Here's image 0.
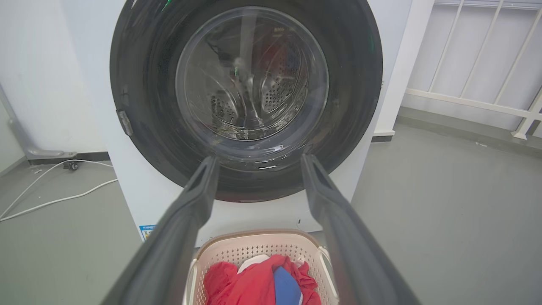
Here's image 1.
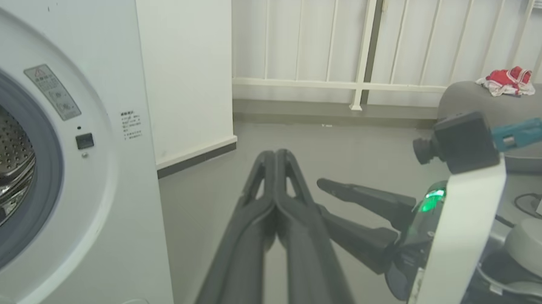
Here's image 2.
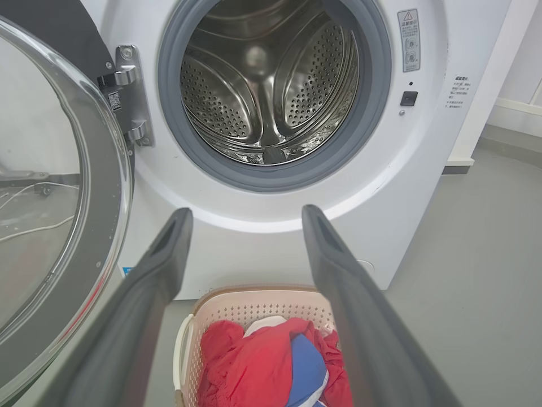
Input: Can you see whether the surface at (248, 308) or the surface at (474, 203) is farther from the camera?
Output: Farther: the surface at (474, 203)
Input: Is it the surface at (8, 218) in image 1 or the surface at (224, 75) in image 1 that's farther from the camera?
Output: The surface at (224, 75) in image 1.
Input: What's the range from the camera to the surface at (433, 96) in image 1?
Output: Depth: 198.2 centimetres.
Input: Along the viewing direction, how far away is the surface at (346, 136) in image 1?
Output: I'd say 174.5 centimetres.
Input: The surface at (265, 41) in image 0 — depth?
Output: Depth: 39.4 centimetres.
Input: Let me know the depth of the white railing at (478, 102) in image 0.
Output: The depth is 146.3 centimetres.
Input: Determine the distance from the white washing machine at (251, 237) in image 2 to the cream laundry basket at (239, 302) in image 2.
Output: roughly 13.0 centimetres
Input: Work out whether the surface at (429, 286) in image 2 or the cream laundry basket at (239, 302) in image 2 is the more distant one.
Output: The surface at (429, 286) in image 2.
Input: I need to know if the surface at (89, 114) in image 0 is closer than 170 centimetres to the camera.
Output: yes
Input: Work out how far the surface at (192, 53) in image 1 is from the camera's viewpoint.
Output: Its depth is about 119.4 centimetres.
